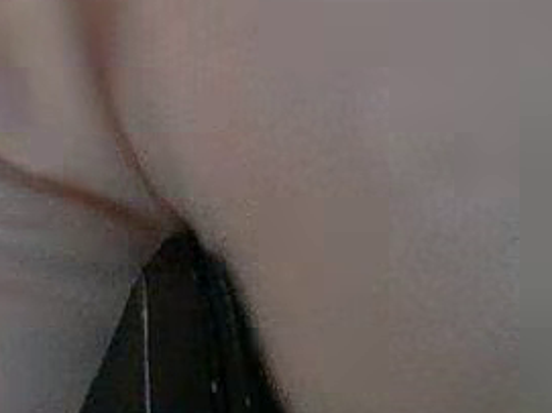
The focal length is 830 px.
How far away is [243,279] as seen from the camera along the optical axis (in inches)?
3.15

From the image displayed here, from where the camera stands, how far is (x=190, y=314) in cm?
7.4

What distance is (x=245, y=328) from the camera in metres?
0.08

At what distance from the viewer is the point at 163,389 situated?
68 millimetres
